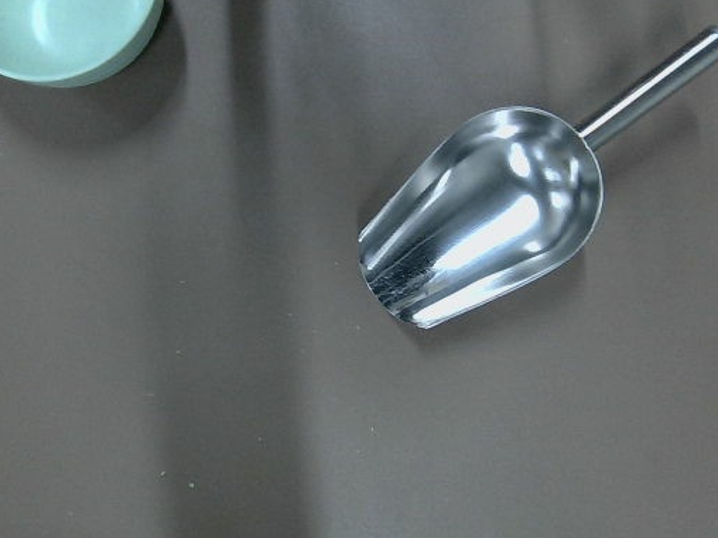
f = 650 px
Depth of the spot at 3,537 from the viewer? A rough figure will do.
Close to 40 cm.
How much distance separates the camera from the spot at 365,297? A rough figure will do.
Approximately 41 cm.
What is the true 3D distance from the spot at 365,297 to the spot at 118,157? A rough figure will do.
Looks like 19 cm.
